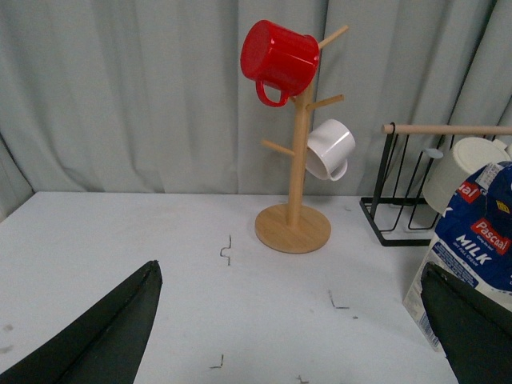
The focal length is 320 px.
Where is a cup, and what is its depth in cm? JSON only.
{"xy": [331, 143], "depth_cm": 46.6}
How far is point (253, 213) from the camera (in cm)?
58.7
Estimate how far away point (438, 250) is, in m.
0.35
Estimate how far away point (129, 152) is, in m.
0.57
